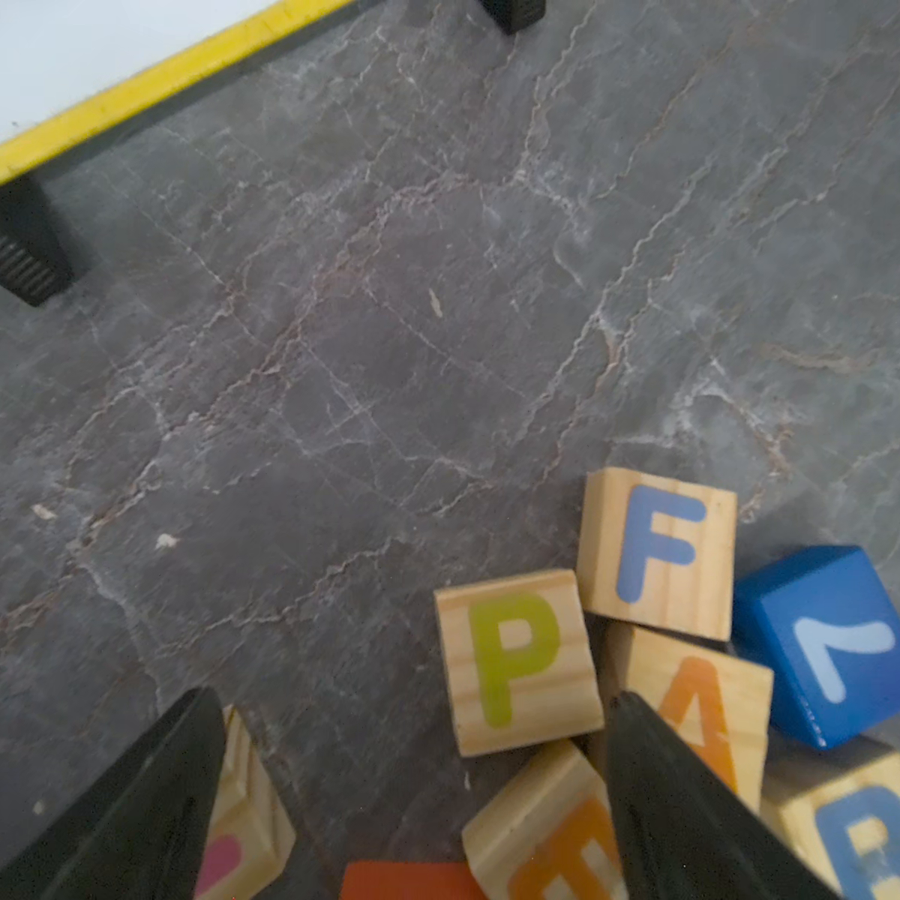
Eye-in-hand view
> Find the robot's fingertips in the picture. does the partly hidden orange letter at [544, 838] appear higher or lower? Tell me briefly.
In the picture, the partly hidden orange letter at [544, 838] appears lower than the robot's fingertips.
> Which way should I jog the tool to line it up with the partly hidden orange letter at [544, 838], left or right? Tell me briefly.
To grasp the partly hidden orange letter at [544, 838], the jaws have to slide right.
